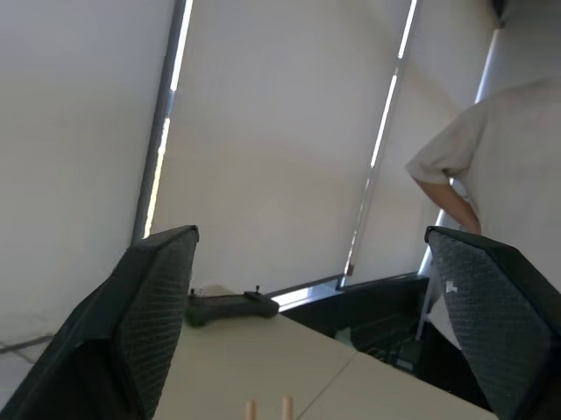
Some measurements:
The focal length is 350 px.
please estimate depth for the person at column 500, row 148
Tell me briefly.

It's 89.1 centimetres away.

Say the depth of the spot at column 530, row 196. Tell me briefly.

Roughly 85.6 centimetres.

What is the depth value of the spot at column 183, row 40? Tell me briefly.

Roughly 89.1 centimetres from the viewpoint.

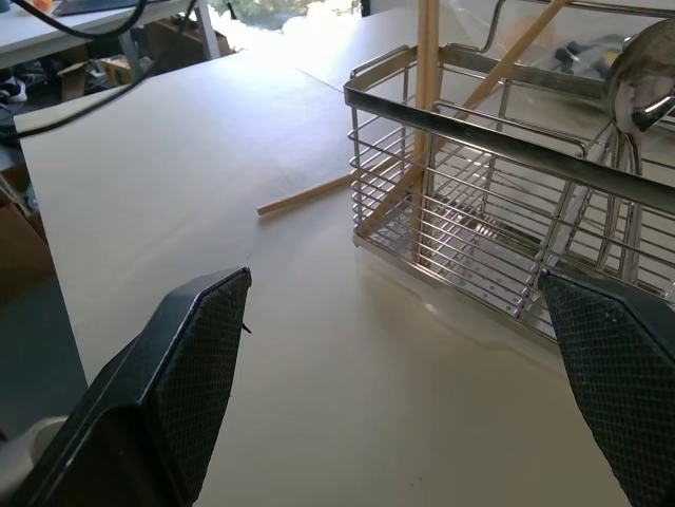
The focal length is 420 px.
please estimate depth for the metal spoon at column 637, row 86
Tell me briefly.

It's 18.7 centimetres away.

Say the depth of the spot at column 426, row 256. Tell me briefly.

Roughly 31.3 centimetres.

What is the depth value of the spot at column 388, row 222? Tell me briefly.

Roughly 33.7 centimetres from the viewpoint.

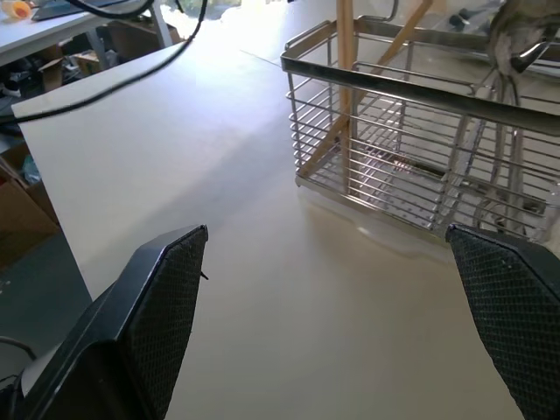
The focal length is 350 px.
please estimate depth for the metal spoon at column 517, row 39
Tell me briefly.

It's 19.5 centimetres away.

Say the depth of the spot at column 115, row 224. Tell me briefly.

Roughly 36.2 centimetres.

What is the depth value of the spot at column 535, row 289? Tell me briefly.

Roughly 6.6 centimetres from the viewpoint.

